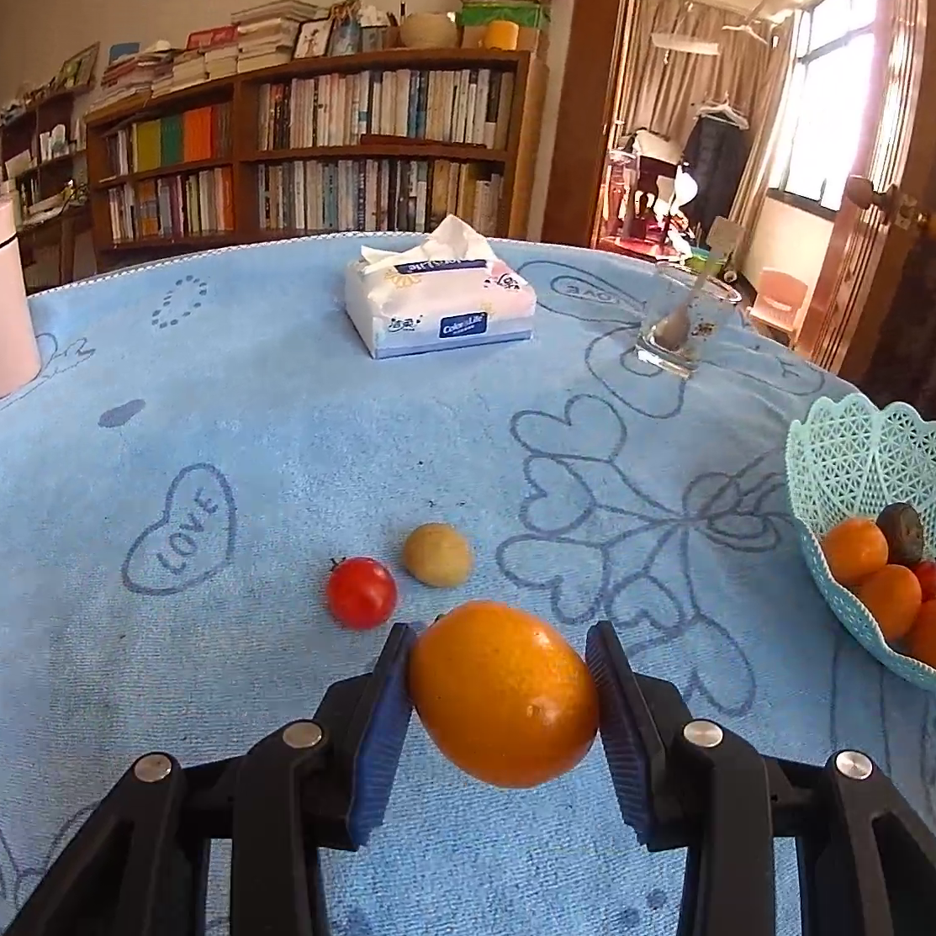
> Splitting the image with a vertical line between the orange at (505, 694) and the red cherry tomato at (360, 588), is the red cherry tomato at (360, 588) in the right or left part?
left
> If the orange at (505, 694) were knocked directly away from the red cherry tomato at (360, 588), would it slide toward the right or left edge of the picture?
right
> Relative to the mint lattice fruit basket at (854, 455), is steering to the left a move toward or away from it?
away from
